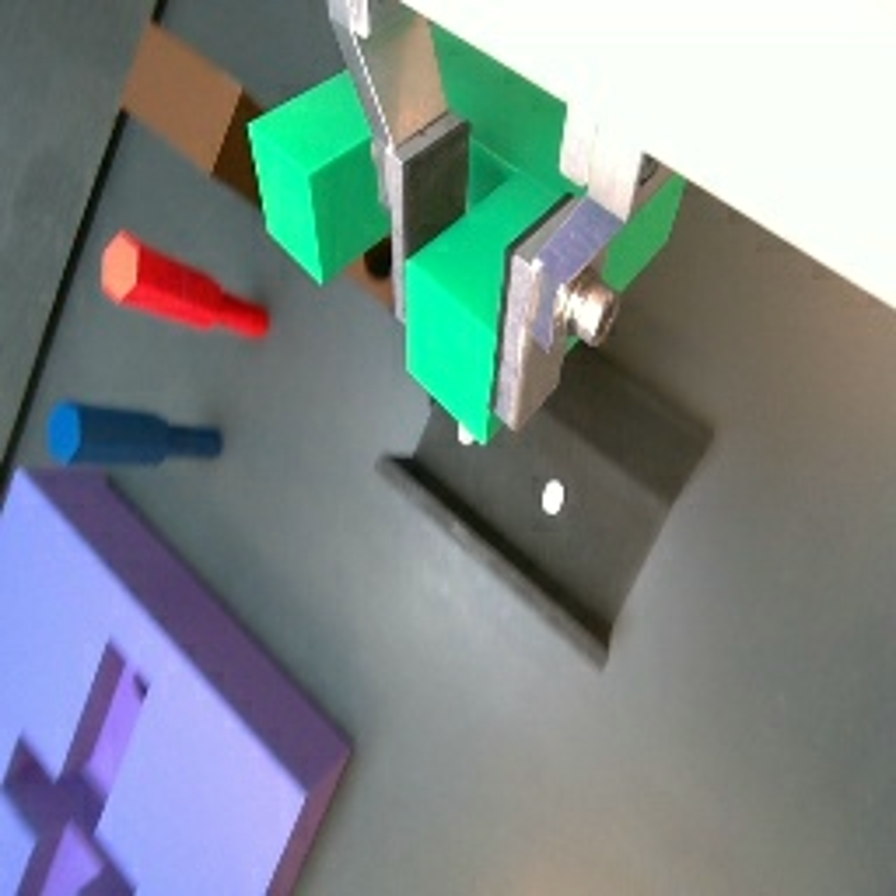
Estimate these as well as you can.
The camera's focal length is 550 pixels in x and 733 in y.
> Work out how long the red peg is. Answer in millimeters.
92
> Compute the depth of the red peg in camera coordinates. Answer in millimeters.
239
